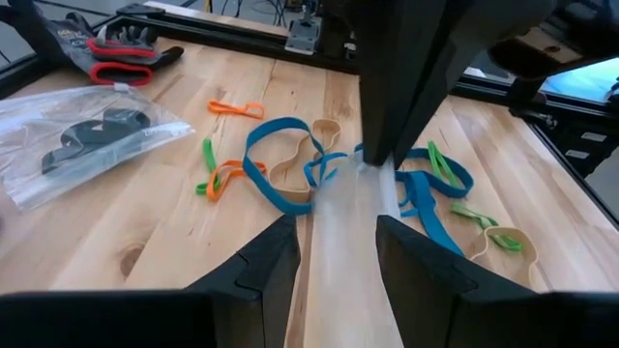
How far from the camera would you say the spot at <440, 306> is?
Approximately 6.6 centimetres
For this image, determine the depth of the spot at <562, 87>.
Approximately 63.2 centimetres
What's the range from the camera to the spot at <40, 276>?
Approximately 21.4 centimetres
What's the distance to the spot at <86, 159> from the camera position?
Approximately 27.6 centimetres
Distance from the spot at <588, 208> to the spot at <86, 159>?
Approximately 56.2 centimetres
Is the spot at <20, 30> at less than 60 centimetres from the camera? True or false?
True
